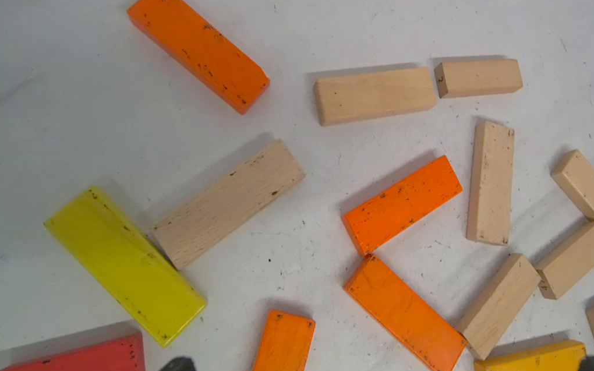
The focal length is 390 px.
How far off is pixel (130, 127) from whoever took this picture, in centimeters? Close to 26.4 cm.
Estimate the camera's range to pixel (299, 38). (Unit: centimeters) Approximately 28.7 cm.
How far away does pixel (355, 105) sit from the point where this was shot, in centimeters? Looks like 27.2 cm.
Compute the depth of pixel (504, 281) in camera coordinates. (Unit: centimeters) Close to 27.2 cm.
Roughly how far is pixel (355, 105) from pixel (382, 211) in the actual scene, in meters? Roughly 0.072 m in a straight line.
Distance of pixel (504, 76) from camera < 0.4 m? yes
